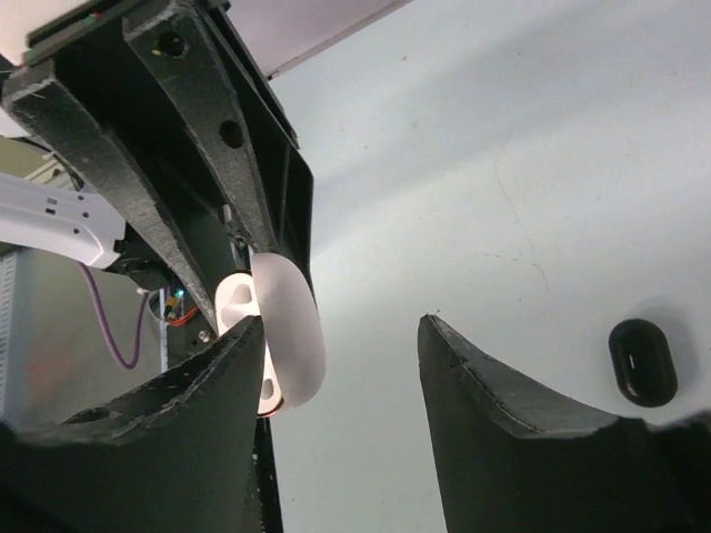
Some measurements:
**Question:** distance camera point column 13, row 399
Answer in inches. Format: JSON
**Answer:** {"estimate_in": 27.9}

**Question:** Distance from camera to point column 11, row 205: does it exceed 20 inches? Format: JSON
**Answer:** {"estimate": false}

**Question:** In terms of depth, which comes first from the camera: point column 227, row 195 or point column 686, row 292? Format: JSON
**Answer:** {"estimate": "point column 227, row 195"}

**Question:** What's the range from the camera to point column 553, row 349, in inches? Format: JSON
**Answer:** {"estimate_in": 16.2}

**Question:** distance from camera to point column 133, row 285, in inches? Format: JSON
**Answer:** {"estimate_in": 25.9}

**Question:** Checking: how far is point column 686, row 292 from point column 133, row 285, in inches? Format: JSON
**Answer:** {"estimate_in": 25.0}

